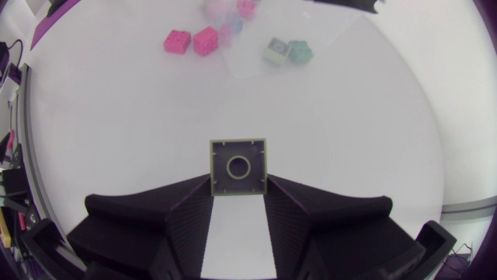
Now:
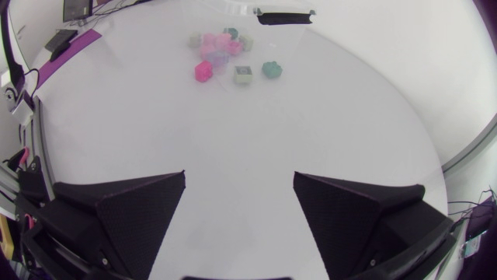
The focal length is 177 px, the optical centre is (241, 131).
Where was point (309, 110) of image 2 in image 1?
[334, 120]
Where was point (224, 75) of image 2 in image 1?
[233, 47]
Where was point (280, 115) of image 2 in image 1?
[297, 122]
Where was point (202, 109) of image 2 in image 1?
[194, 98]
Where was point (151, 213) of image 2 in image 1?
on the gripper
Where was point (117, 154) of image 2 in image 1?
[92, 148]
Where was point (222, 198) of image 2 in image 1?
hidden
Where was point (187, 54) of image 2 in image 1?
[191, 13]
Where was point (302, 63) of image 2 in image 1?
[338, 47]
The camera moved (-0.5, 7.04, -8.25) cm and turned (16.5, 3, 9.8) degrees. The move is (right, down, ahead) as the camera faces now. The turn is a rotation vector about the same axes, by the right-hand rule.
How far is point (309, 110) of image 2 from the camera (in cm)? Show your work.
Match in image 1: (334, 120)
Lens distortion: too large to triangulate
Estimated depth ≈ 32.6 cm
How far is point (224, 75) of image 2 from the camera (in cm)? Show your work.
Match in image 1: (233, 47)
Lens distortion: too large to triangulate
Estimated depth ≈ 35.5 cm
